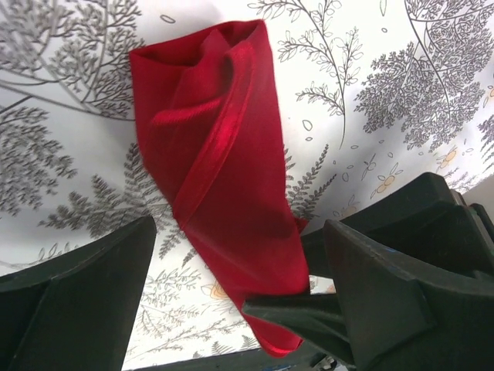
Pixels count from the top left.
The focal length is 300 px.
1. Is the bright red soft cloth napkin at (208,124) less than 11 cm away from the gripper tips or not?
yes
